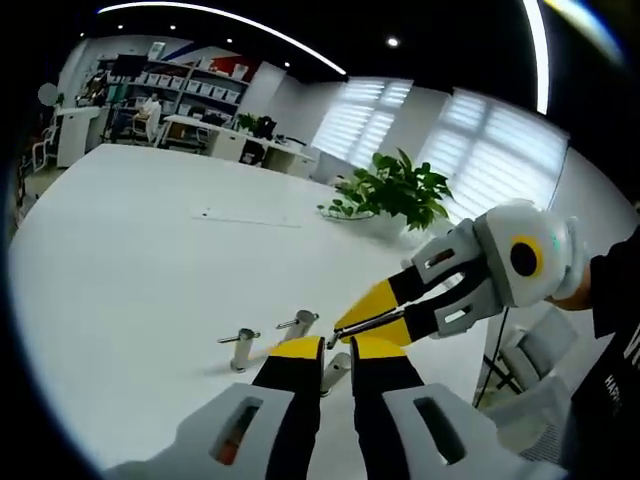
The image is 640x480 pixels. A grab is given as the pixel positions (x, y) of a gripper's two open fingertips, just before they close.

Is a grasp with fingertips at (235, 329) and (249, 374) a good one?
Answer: Yes

